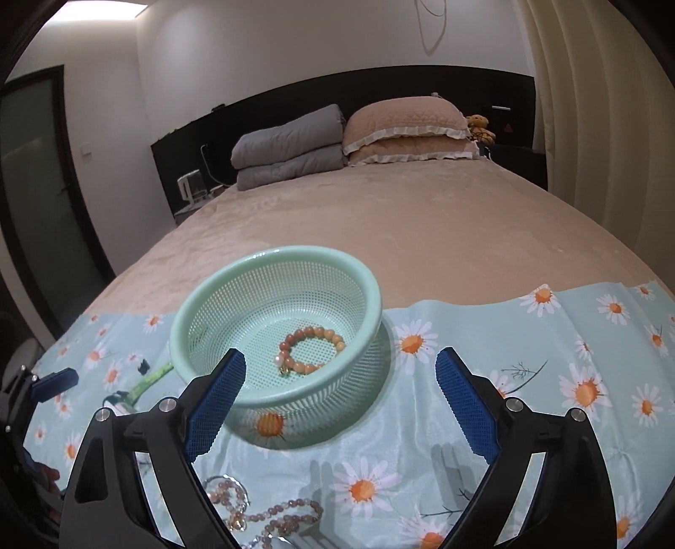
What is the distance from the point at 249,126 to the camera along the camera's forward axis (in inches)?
58.78

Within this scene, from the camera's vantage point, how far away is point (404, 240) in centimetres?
44.7

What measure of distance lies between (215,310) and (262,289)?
0.068 metres

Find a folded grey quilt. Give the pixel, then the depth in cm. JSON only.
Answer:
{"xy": [290, 148], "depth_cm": 119.0}

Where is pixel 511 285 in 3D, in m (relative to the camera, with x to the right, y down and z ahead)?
(0.234, 0.006, 0.291)

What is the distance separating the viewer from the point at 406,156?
114.5cm

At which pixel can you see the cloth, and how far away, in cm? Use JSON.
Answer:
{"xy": [281, 471], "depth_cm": 17.0}

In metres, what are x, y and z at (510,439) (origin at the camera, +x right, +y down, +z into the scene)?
(0.050, 0.045, 0.051)

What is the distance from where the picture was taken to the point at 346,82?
1.263 meters

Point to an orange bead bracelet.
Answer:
(309, 349)

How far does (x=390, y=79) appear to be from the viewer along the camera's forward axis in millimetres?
1213

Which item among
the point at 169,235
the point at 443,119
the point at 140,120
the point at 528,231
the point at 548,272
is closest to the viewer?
the point at 548,272

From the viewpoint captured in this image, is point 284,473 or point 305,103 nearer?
point 284,473

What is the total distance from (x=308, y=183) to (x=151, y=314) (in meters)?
0.818

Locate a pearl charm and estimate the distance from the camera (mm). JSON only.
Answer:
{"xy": [278, 360], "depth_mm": 269}

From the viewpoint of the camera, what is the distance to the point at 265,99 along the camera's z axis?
1.374 meters

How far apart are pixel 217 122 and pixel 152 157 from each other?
2.543ft

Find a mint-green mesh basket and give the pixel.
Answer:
(376, 292)

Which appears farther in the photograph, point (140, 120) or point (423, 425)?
point (140, 120)

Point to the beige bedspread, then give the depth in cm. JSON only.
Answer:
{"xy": [380, 228], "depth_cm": 50.8}

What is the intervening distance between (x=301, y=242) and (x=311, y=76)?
147.6 cm

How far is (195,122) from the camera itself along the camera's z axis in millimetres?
1503

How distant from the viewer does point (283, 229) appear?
1.959 ft
